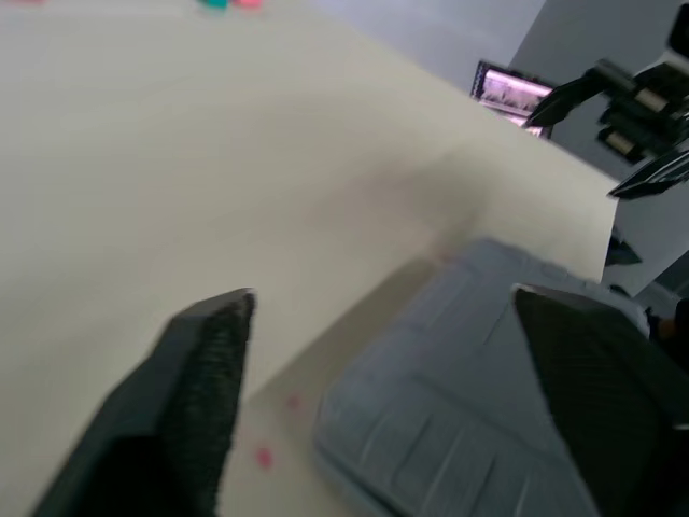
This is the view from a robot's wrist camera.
Of the two, the spot at (515, 125) and the spot at (239, 351), the farther is the spot at (515, 125).
The camera sees the spot at (617, 350) at a depth of 2.6 inches.
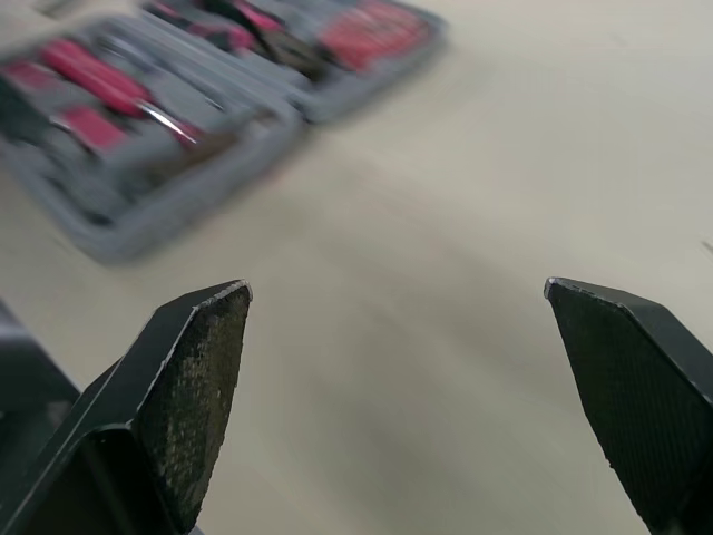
Of the two, the spot at (235, 110) and the spot at (222, 378), the farther is the spot at (235, 110).
The camera sees the spot at (240, 77) at a depth of 9.4 inches.
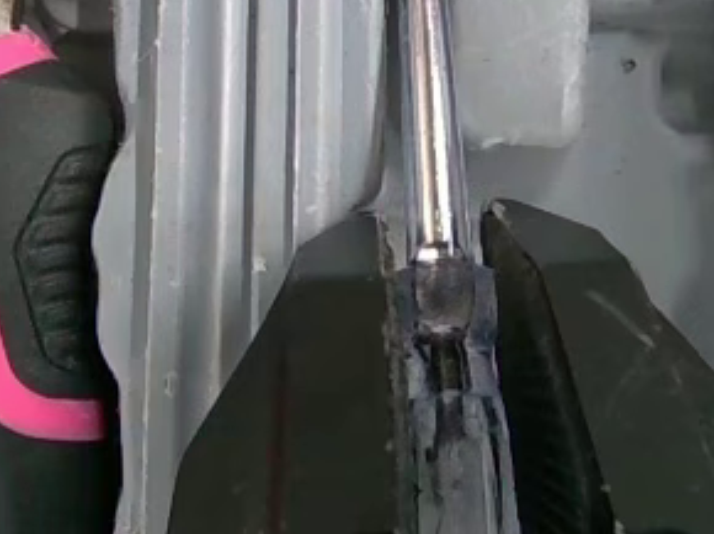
Of the two, the spot at (55, 87) and the spot at (380, 390), the farther is the spot at (55, 87).
The camera sees the spot at (633, 50) at a depth of 4.6 inches.
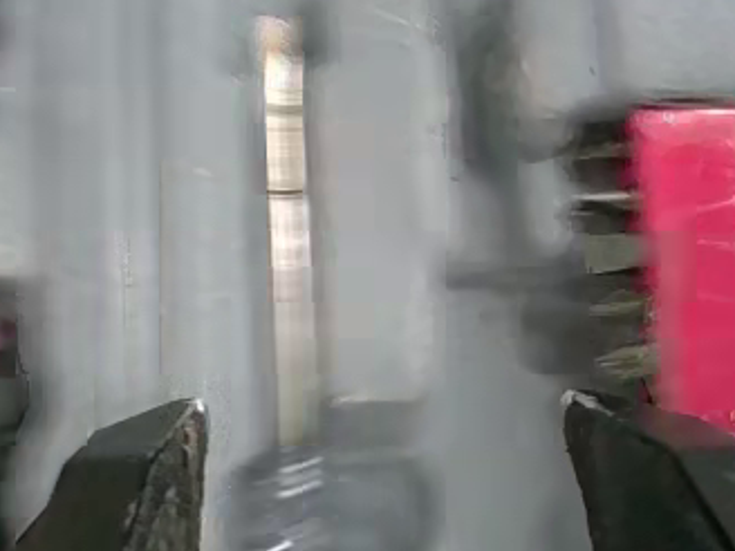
The camera sees the spot at (724, 128) at a depth of 4.8 inches.
